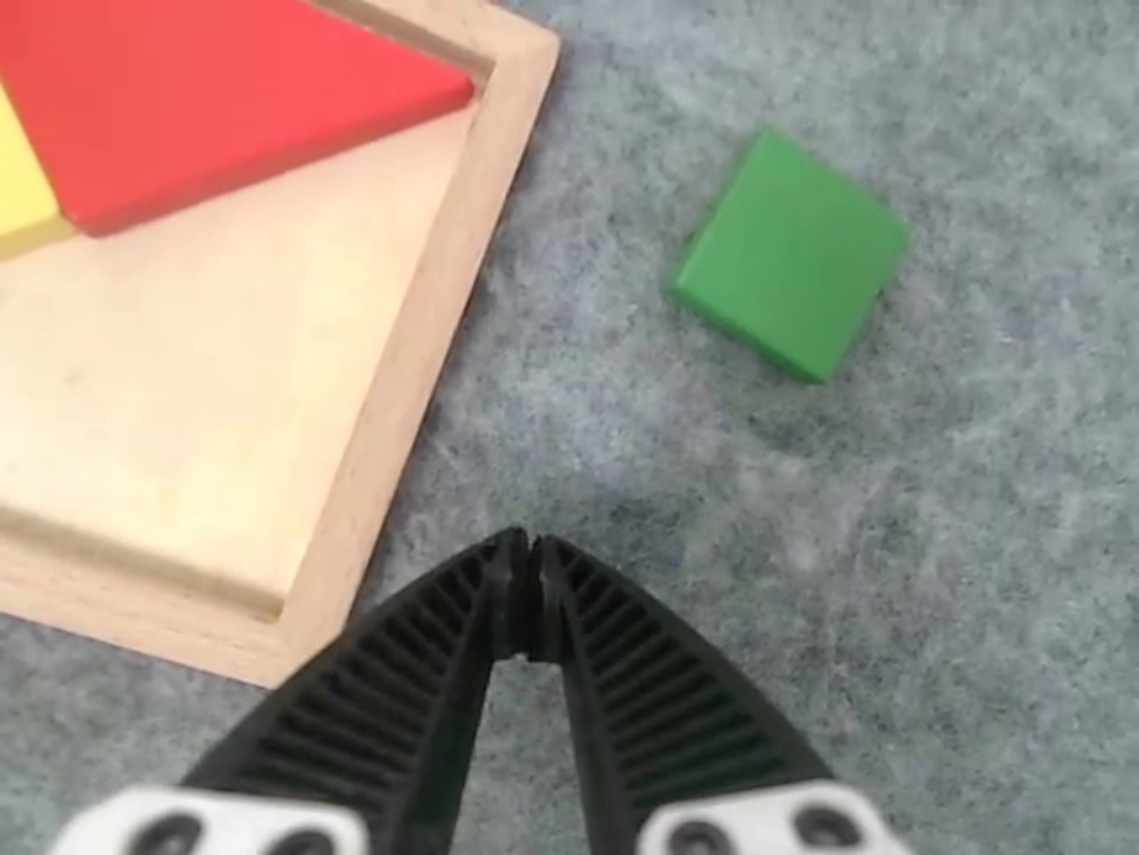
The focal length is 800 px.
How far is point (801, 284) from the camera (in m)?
0.153
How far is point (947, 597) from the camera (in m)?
0.165
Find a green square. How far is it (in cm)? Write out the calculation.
Pixel: (787, 255)
Endpoints: (739, 340), (842, 173)
Size in pixels = sqrt((842 - 739)^2 + (340 - 173)^2) = 196 px
Physical size: about 3.8 cm
Distance from the camera = focal length * physical size / size in pixels = 800 * 3.8 / 196 = 15.5 cm
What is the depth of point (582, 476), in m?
0.150
